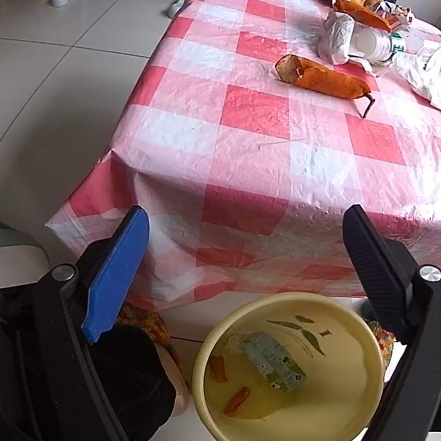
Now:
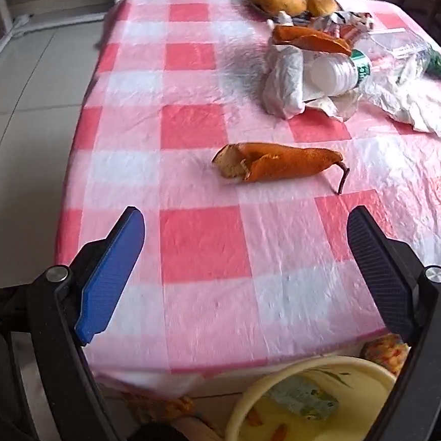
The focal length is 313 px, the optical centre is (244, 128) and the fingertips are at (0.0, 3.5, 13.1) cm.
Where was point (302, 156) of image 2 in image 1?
[341, 78]
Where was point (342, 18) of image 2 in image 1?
[389, 7]
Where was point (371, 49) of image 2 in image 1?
[408, 38]
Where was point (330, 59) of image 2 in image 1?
[374, 31]
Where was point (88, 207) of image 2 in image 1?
[172, 69]
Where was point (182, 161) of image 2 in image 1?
[251, 64]
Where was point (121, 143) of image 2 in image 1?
[205, 42]
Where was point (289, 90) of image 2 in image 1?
[339, 44]
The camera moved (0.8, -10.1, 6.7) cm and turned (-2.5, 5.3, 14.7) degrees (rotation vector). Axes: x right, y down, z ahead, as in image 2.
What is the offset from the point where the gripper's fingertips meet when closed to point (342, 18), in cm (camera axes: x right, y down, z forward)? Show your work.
Match in image 1: (389, 7)
Lens distortion: too large to triangulate
Depth by eye ≈ 29.9 cm
Right of the camera ≈ 10.2 cm
Down from the camera ≈ -11.4 cm
From the fingertips = (right, down, depth) - fingertips = (10.2, -11.4, 29.9) - (0.0, 3.5, 13.1) = (10.2, -14.9, 16.8) cm
Between the fingers? no
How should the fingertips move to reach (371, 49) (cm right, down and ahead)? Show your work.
Match in image 1: (408, 38)
Lens distortion: too large to triangulate
Depth by eye ≈ 29.4 cm
Right of the camera ≈ 13.0 cm
Down from the camera ≈ -8.1 cm
From the fingertips = (right, down, depth) - fingertips = (13.0, -8.1, 29.4) - (0.0, 3.5, 13.1) = (13.0, -11.6, 16.3) cm
Between the fingers? no
